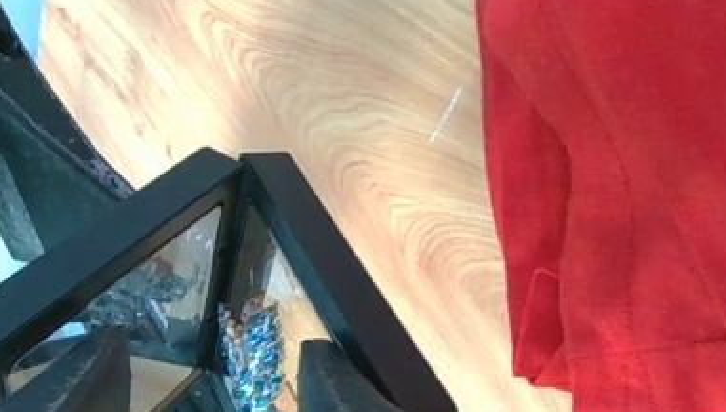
**Depth estimate for the spot at column 79, row 25, please.
(A) 52.8 cm (B) 25.0 cm**
A

**Given 30 cm, is the spot at column 227, row 161 nearer the camera than that?
(A) Yes (B) No**
A

**How far off is the spot at column 69, row 159 from whoever took this picture?
(A) 18.5 cm (B) 6.3 cm (C) 10.8 cm (D) 3.7 cm**
A

**Can you tell me whether the spot at column 490, row 355 or the spot at column 702, row 296 is closer to the camera?
(A) the spot at column 490, row 355 (B) the spot at column 702, row 296**
B

**So how far away from us is the spot at column 481, row 170 in this picture?
(A) 44.7 cm (B) 17.1 cm (C) 27.7 cm**
C

**Give me the range from the camera to the spot at column 180, row 111.
(A) 43.3 cm (B) 23.1 cm**
A

**Find the real distance, not the image one, between the spot at column 227, row 161 and the spot at column 702, row 296.
(A) 7.0 cm (B) 11.4 cm**
B

